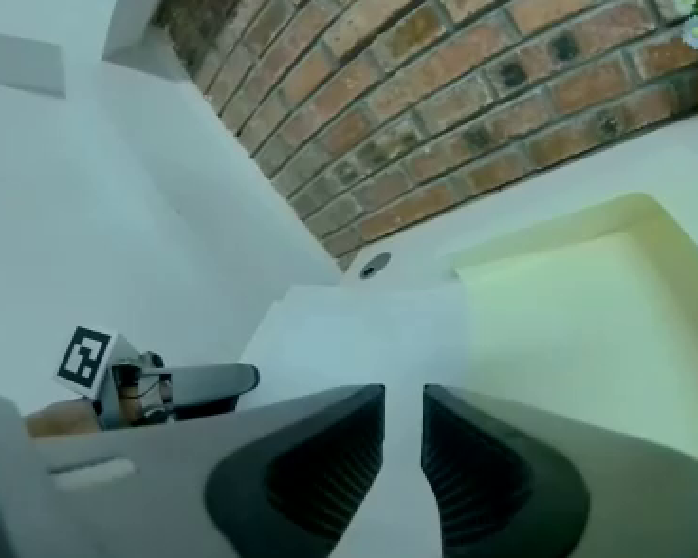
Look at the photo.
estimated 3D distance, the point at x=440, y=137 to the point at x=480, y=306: 10.7 in
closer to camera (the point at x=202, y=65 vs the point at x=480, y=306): the point at x=480, y=306
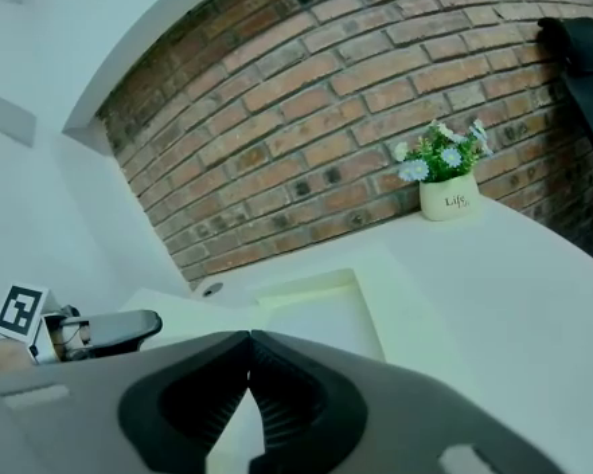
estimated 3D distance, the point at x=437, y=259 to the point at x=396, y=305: 6.8 in
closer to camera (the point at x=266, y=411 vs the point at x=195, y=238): the point at x=266, y=411
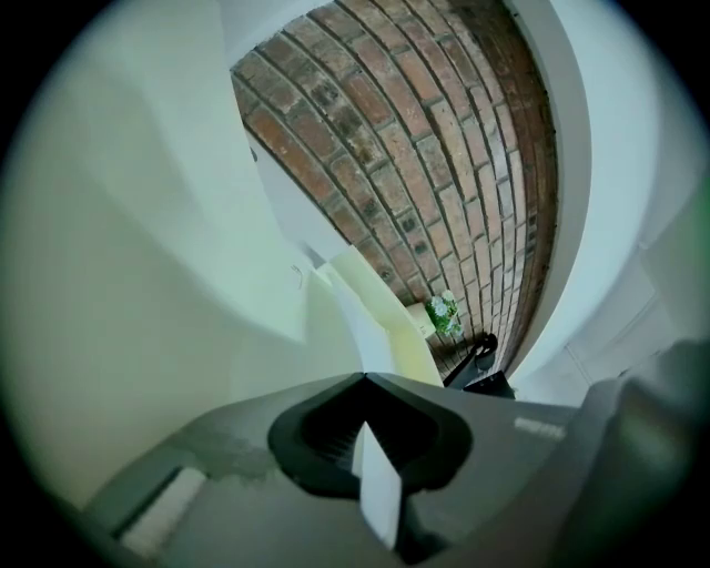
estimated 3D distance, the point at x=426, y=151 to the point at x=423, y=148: 0.4 in
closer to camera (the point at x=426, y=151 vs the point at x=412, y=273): the point at x=426, y=151
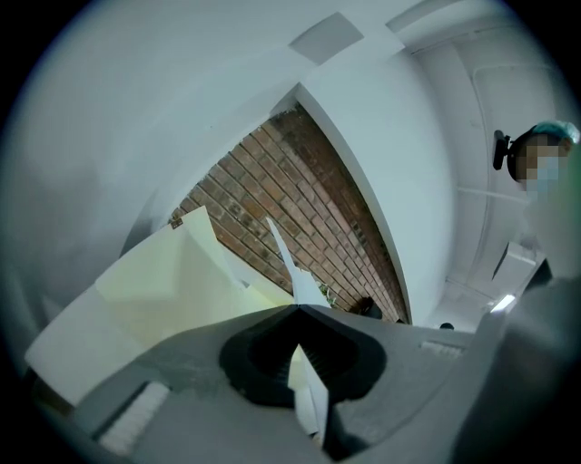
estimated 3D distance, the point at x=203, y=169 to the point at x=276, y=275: 22.6 in
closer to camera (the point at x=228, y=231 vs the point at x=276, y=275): the point at x=228, y=231
